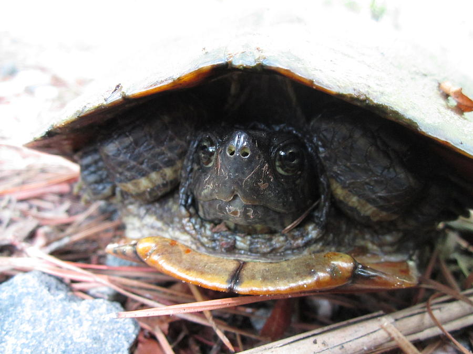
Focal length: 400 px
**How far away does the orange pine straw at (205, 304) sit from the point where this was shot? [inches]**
3.5 in

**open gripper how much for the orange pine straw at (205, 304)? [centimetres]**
0.2 cm

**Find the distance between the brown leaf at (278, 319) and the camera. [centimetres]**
9.5 cm

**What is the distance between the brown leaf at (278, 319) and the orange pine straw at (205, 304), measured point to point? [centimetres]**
1.8 cm

